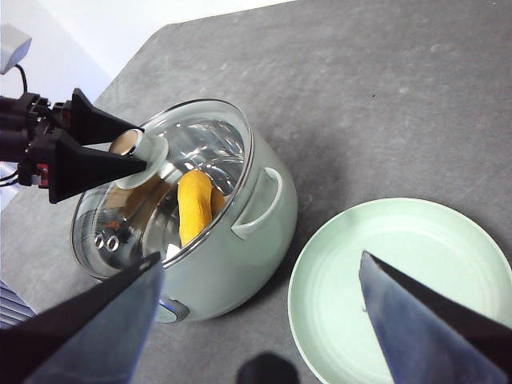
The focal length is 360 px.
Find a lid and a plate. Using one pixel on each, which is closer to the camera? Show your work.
Lid: at (126, 219), depth ≈ 48.4 cm
Plate: at (424, 238), depth ≈ 36.3 cm
Compare the depths: 36.3 < 48.4
Closer to the camera: plate
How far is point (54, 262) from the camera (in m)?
0.652
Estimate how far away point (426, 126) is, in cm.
44.5
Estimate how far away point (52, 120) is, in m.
0.379
